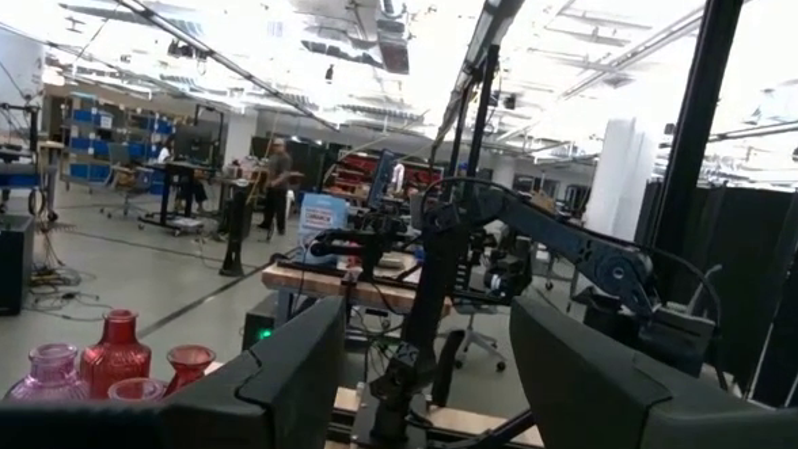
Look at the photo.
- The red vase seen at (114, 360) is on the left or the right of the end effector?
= left
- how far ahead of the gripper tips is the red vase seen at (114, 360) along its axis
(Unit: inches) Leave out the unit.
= 9.8
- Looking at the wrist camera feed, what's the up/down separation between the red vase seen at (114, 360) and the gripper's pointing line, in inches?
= 7.5 down
